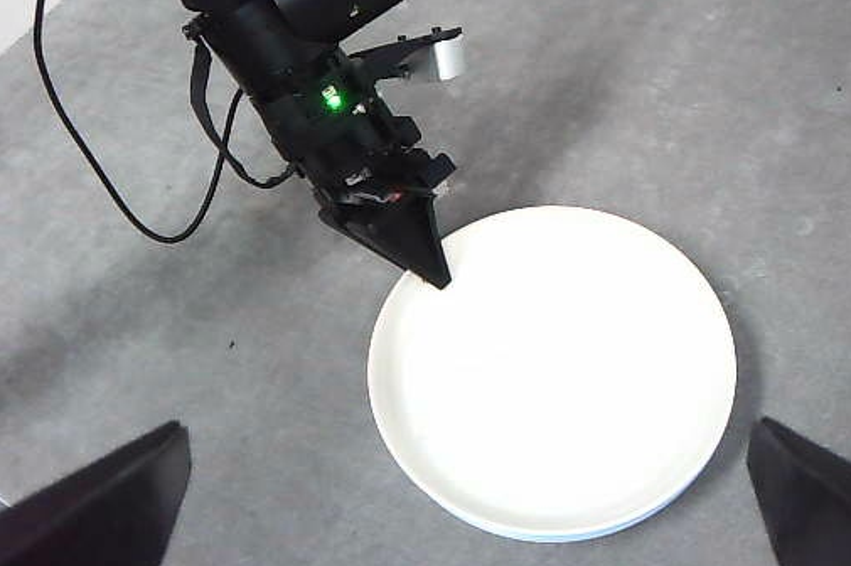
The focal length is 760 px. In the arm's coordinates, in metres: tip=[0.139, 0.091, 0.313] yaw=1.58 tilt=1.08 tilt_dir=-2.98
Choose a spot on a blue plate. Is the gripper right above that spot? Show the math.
Blue plate: at (592, 529)
Spot straight below the gripper: below the image
Error right in the image ≈ -0.008 m
Error up in the image ≈ 0.085 m
Image right, in the arm's axes = (cos(yaw), sin(yaw)) = (cos(1.58), sin(1.58)) = (-0.009, 1.000)
Image up, in the arm's axes = (-sin(yaw), cos(yaw)) = (-1.000, -0.009)
Move = error right × image right + error up × image up = -0.008 × (-0.009, 1.000) + 0.085 × (-1.000, -0.009) = (-0.085, -0.009) m
New position = tip + move = (0.139, 0.091) + (-0.085, -0.009) = (0.054, 0.082) m
Distance to move = √((-0.085)² + (-0.009)²) = 0.085 m
Lined up (within 0.02 m)? 0.085 ≥ 0.02, so no
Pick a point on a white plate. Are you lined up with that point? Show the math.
White plate: at (556, 366)
Spot straight below the gripper: below the image
Error right in the image ≈ -0.020 m
Error up in the image ≈ 0.186 m
Image right, in the arm's axes = (cos(yaw), sin(yaw)) = (cos(1.58), sin(1.58)) = (-0.009, 1.000)
Image up, in the arm's axes = (-sin(yaw), cos(yaw)) = (-1.000, -0.009)
Move = error right × image right + error up × image up = -0.020 × (-0.009, 1.000) + 0.186 × (-1.000, -0.009) = (-0.186, -0.022) m
New position = tip + move = (0.139, 0.091) + (-0.186, -0.022) = (-0.047, 0.069) m
Distance to move = √((-0.186)² + (-0.022)²) = 0.187 m
Lined up (within 0.02 m)? 0.187 ≥ 0.02, so no
